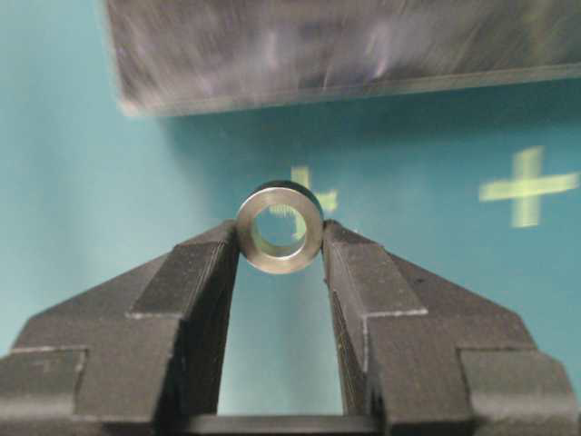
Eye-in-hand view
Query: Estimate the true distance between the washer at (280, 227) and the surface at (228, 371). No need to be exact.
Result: 6 cm
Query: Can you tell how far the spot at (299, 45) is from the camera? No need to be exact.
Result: 16 cm
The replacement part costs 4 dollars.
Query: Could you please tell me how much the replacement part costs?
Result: The replacement part costs 4 dollars.
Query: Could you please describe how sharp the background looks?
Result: The background looks blurry and out of focus.
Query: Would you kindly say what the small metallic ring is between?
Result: The small metallic ring is between the tips of the two dark gripper fingers.
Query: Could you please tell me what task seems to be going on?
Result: A gripper seems to be holding a small ring-shaped part, perhaps to pick it up or place it somewhere.
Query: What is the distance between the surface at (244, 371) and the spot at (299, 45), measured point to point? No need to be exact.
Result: 12 cm
